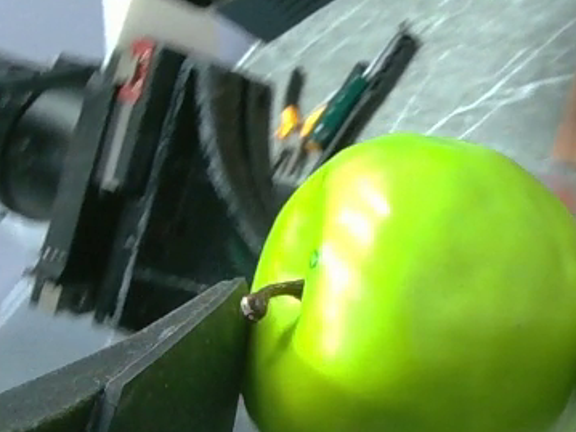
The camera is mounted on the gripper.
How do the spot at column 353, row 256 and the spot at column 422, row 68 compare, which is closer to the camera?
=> The spot at column 353, row 256.
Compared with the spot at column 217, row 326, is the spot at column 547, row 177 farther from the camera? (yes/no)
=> Yes.
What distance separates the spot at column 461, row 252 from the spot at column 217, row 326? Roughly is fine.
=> 4 cm.
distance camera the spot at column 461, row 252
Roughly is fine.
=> 12 cm.
